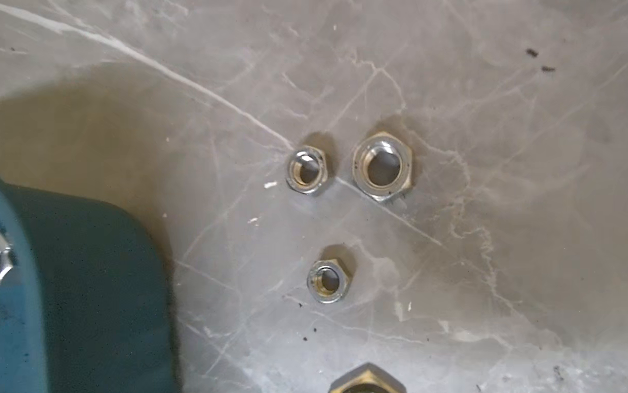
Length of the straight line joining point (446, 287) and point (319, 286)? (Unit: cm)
5.4 centimetres
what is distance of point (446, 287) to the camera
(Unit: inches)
5.3 inches
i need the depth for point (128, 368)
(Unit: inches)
5.4 inches
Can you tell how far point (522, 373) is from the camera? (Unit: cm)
12.3 centimetres
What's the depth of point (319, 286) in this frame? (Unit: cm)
14.9 centimetres
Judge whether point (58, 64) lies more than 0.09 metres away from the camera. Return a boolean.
true
